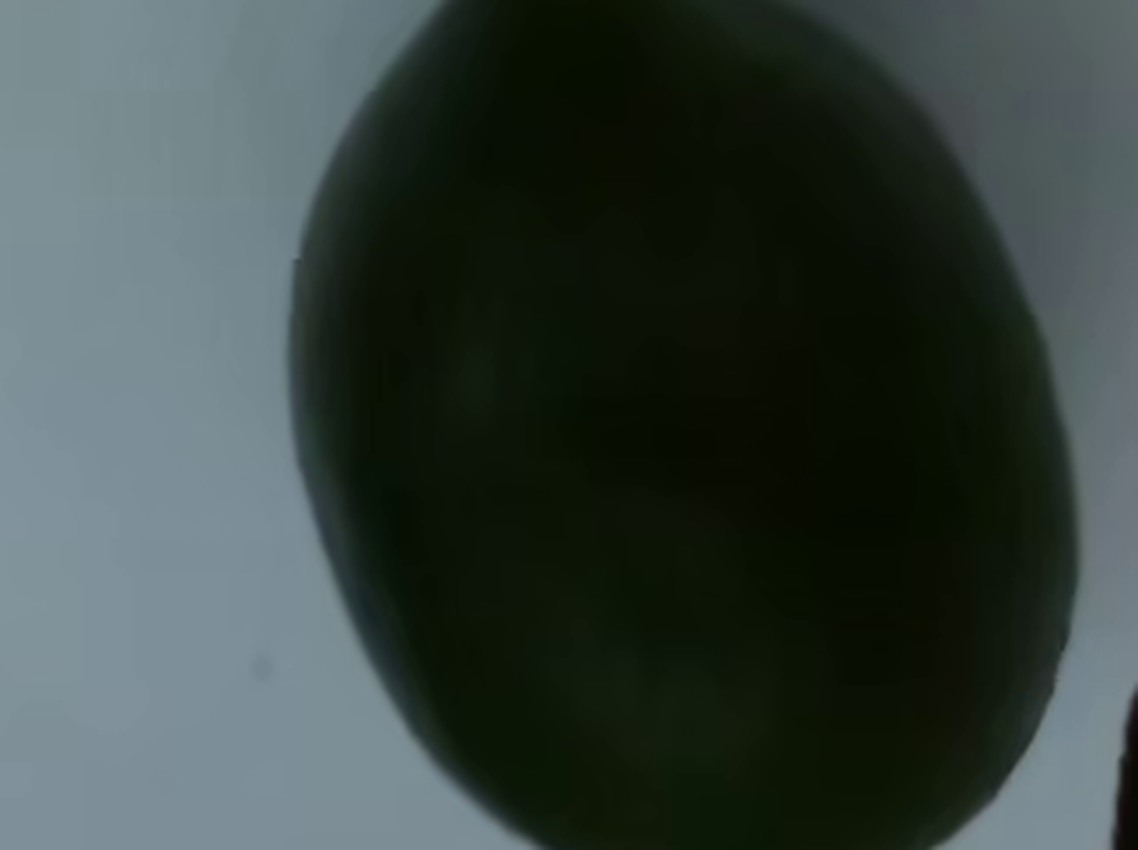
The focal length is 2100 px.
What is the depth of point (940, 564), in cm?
14.8
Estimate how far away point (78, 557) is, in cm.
21.5
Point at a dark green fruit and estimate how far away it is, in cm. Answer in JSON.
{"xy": [681, 449], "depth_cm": 14.6}
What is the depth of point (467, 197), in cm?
15.6
